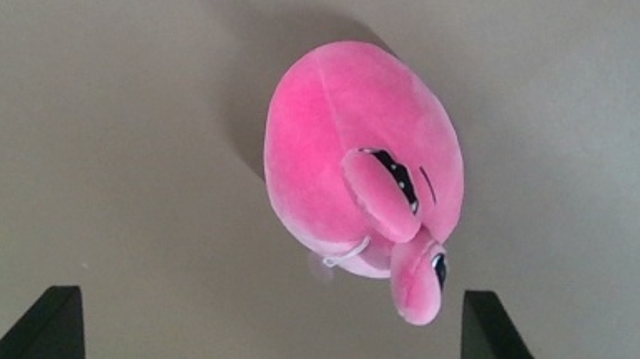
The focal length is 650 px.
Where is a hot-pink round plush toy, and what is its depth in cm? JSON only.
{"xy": [363, 150], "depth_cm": 40.8}
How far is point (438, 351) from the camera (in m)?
0.631
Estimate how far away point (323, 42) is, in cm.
54.2
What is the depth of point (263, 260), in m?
0.608
